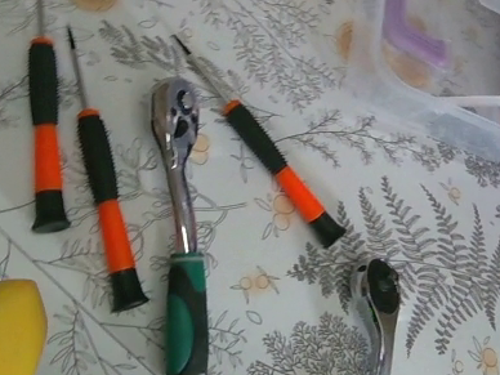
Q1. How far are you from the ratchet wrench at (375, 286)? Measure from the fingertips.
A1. 182 mm

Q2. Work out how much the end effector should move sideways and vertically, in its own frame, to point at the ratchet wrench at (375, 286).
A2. 45 mm right and 122 mm down

